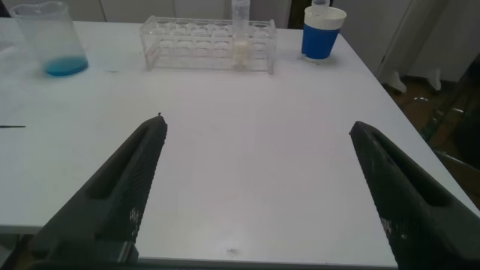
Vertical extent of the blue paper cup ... 8.6 cm.
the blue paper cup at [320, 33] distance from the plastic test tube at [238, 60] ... 16.2 cm.
